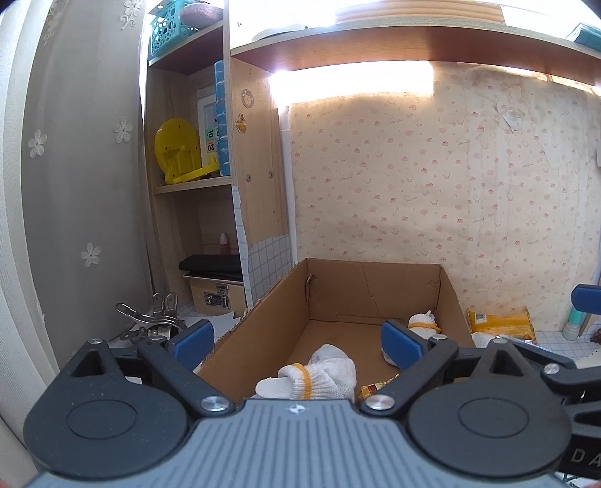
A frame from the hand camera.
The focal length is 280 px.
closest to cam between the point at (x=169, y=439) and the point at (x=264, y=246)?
The point at (x=169, y=439)

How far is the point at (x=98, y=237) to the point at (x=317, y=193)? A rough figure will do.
0.36 m

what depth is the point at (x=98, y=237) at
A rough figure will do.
0.34 m

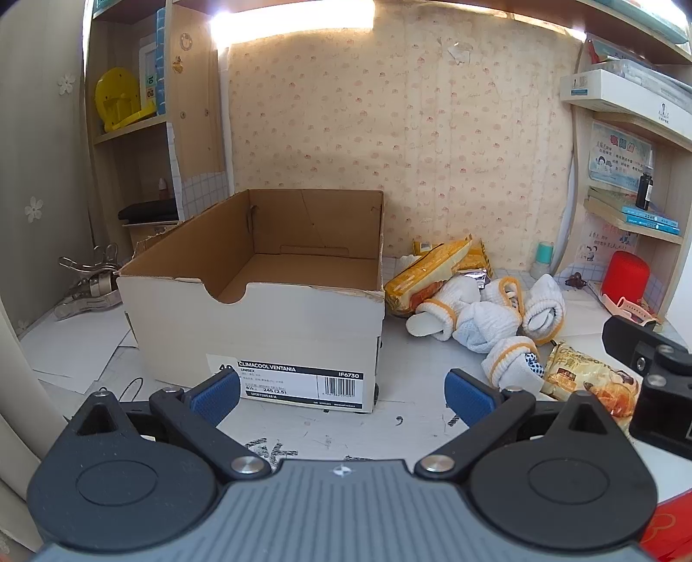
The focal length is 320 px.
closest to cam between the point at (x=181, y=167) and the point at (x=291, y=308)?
The point at (x=291, y=308)

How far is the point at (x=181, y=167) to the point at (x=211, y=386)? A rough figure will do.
0.40 m

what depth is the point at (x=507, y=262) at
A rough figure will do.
0.50 m

